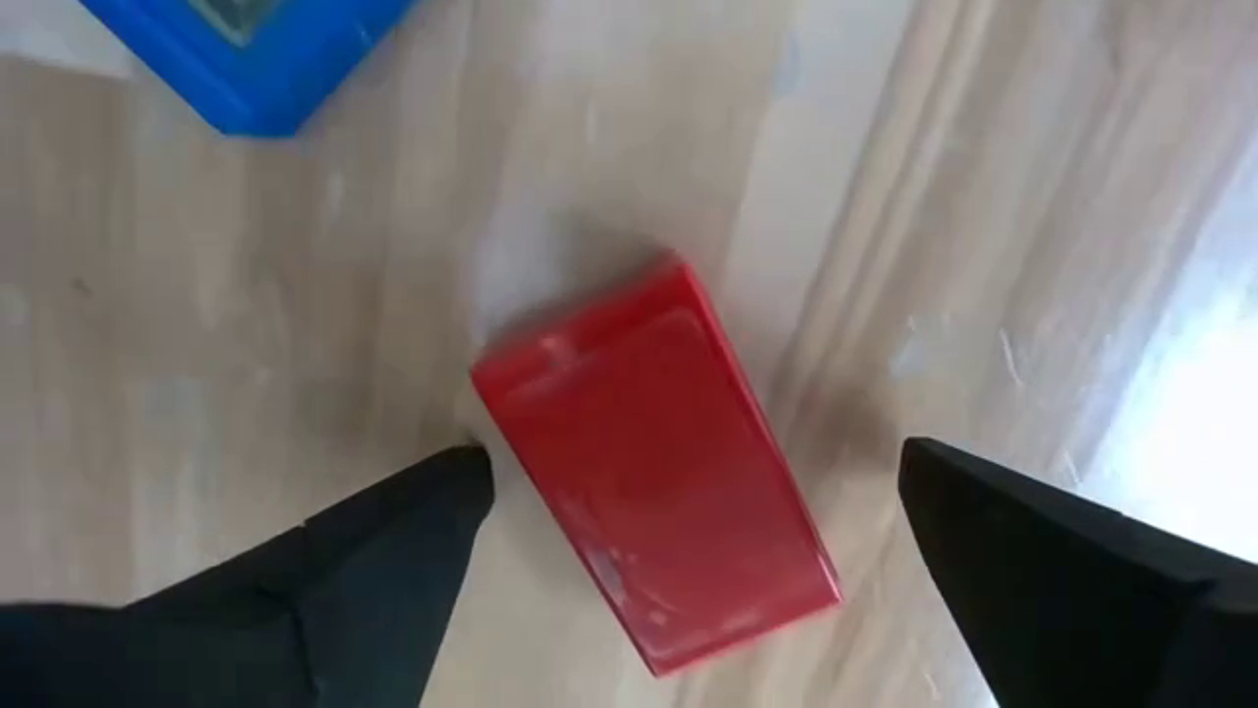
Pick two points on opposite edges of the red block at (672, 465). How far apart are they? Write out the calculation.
Physical size ≈ 3.1 cm
Opposite edges: (559, 521), (763, 422)
Size in pixels = √((763 - 559)² + (521 - 422)²) = 227 px
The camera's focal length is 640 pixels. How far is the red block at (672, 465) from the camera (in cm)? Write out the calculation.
Depth = focal length × physical size / size in pixels = 640 × 3.1 / 227 = 8.7 cm
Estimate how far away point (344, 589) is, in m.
0.066
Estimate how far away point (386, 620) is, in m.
0.074
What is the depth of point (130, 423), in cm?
9.8
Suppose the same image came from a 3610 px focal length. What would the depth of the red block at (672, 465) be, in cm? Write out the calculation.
Depth = focal length × physical size / size in pixels = 3610 × 3.1 / 227 = 49.3 cm
